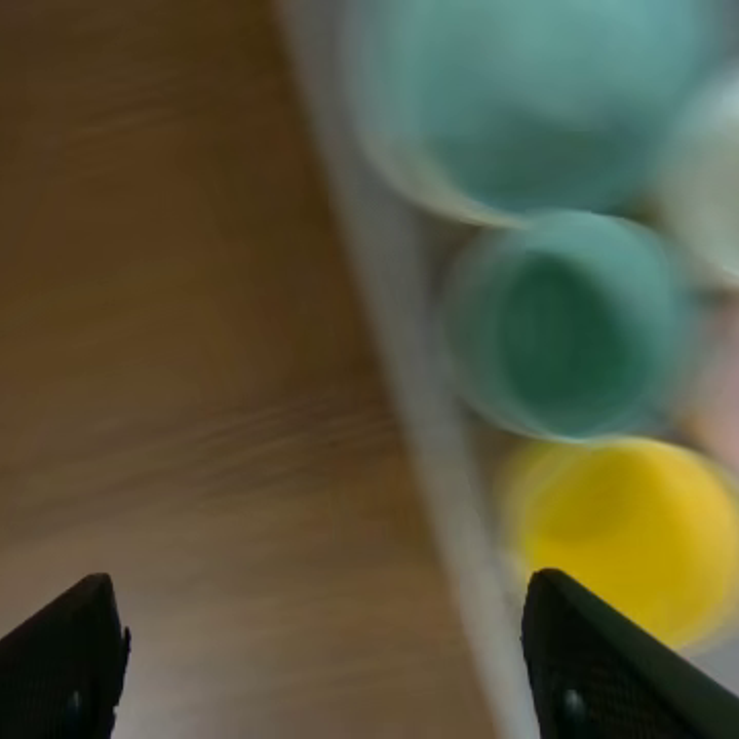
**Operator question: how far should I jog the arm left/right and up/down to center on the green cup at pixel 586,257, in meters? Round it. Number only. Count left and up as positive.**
[-0.10, 0.00]

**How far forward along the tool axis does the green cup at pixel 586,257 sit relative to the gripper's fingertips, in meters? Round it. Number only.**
0.17

